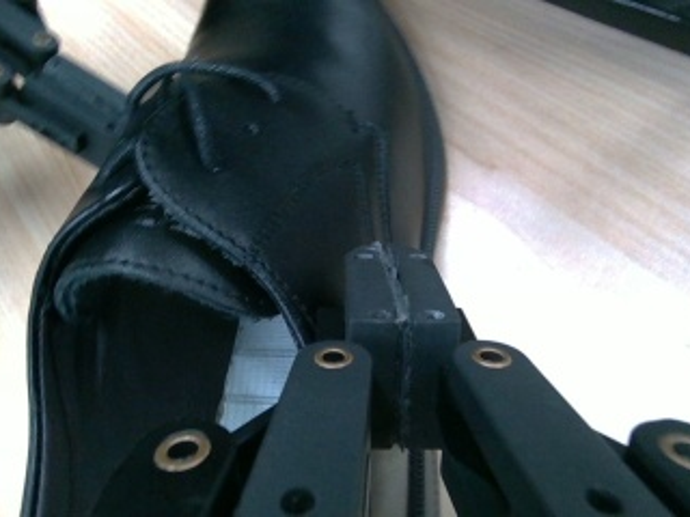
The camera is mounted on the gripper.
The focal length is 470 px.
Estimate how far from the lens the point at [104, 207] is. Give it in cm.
roughly 9.5 centimeters

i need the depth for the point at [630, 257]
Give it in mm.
roughly 155 millimeters

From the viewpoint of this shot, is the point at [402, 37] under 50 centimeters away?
yes

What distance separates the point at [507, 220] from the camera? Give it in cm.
roughly 17.2 centimeters

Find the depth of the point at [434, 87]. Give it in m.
roughly 0.202 meters

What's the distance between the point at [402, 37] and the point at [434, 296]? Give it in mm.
roughly 162 millimeters

